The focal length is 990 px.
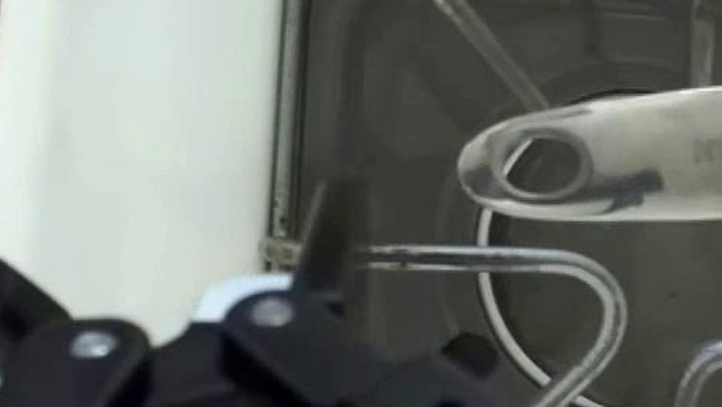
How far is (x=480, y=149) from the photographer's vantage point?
19.6cm

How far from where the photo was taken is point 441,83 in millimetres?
289

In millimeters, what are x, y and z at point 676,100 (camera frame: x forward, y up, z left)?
(204, 22, -67)

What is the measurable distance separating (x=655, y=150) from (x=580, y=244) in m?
0.089

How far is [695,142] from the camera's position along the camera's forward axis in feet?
0.664

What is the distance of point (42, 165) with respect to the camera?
27.8 cm

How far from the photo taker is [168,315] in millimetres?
285

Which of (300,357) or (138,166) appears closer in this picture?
(300,357)

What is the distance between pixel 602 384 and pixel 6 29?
19.6cm

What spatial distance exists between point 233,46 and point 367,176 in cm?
5.3

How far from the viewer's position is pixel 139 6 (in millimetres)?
282

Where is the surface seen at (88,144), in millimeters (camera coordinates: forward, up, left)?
(280, 17, 74)

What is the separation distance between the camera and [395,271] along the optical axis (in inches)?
11.30

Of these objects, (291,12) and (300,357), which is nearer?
(300,357)

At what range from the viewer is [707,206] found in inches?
8.10

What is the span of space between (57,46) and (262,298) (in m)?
0.184

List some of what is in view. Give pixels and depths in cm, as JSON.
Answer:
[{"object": "burner", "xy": [659, 319], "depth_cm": 29.1}]

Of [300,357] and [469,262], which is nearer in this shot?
[300,357]
